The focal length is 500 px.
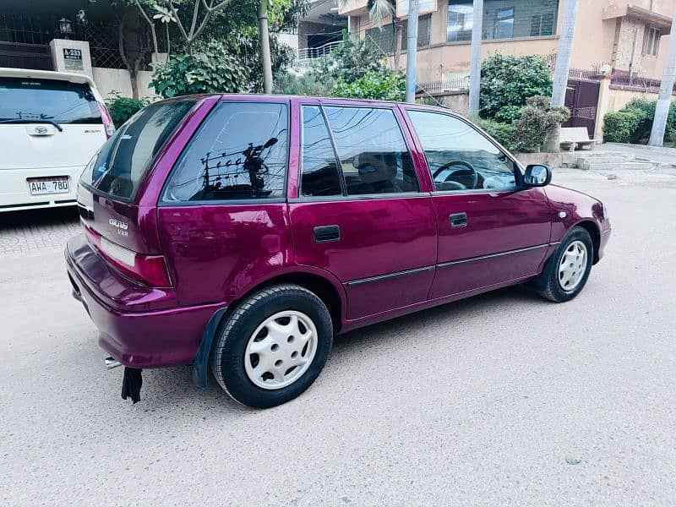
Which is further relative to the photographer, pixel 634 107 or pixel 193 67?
pixel 634 107

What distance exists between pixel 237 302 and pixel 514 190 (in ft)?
7.66

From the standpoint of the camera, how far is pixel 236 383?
268 cm

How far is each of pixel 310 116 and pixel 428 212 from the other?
1.01m

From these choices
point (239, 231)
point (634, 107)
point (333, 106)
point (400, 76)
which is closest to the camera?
point (239, 231)

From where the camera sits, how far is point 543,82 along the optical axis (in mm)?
17328

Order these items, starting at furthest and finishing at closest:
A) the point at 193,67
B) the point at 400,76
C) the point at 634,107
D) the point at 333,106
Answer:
the point at 634,107 → the point at 400,76 → the point at 193,67 → the point at 333,106

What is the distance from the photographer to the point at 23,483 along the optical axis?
2.26 m

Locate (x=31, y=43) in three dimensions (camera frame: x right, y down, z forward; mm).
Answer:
(-8318, -5702, 13695)

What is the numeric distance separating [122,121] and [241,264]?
10.4 meters

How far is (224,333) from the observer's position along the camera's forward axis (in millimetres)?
2619

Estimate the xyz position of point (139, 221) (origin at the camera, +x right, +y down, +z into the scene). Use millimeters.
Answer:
(-944, -151, 2402)

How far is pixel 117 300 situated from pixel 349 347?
172 cm

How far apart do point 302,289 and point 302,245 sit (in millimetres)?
248

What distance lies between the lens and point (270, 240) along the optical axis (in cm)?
270

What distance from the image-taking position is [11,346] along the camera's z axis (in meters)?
3.58

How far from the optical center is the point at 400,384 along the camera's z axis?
312 centimetres

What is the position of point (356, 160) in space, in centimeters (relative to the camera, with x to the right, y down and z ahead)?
(11, -58, 312)

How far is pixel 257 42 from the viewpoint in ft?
54.6

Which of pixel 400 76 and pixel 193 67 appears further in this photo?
pixel 400 76

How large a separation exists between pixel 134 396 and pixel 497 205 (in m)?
2.73

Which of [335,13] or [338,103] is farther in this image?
[335,13]

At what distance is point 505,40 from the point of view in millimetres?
22844
